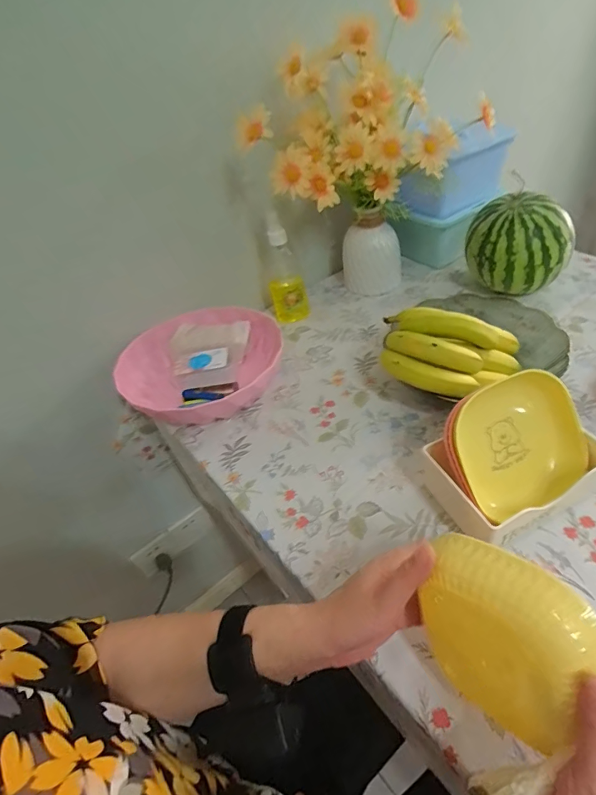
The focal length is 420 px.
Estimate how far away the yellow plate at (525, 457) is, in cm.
44.1
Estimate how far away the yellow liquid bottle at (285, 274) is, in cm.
71.0
